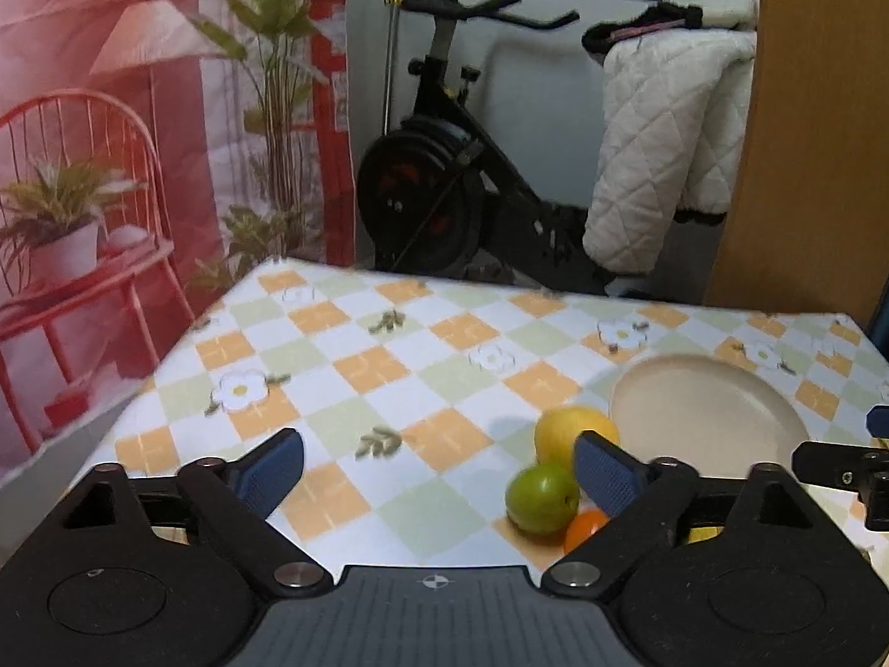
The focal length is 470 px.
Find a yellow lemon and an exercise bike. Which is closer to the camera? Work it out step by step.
Yellow lemon: at (558, 428), depth ≈ 30.8 cm
Exercise bike: at (428, 210), depth ≈ 132.9 cm
Depths: 30.8 < 132.9
Closer: yellow lemon
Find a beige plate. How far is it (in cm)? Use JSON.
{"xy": [704, 411], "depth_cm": 37.1}
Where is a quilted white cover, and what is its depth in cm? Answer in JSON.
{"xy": [676, 87], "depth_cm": 68.0}
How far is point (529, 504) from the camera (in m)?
0.271
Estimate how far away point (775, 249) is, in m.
0.590
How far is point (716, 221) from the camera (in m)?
0.793
